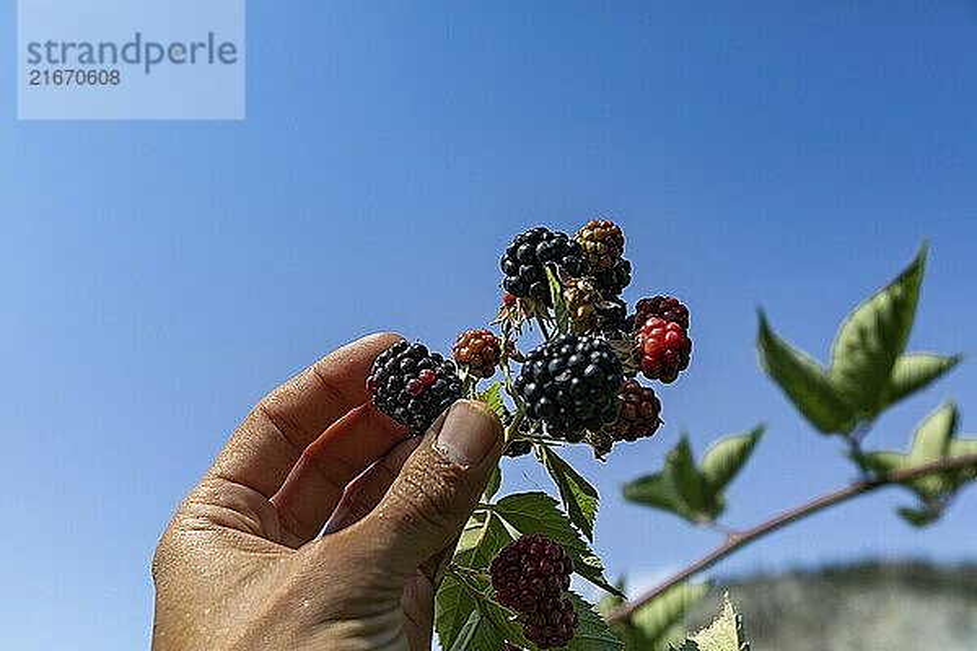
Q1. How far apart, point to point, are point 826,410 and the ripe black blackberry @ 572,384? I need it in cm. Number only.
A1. 11.1

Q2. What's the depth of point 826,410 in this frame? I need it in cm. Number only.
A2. 25.4

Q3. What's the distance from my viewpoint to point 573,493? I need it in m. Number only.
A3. 0.425

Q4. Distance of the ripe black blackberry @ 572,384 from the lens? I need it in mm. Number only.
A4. 361

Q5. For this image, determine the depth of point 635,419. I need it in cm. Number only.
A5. 38.9

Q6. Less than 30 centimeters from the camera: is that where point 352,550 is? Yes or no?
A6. No.

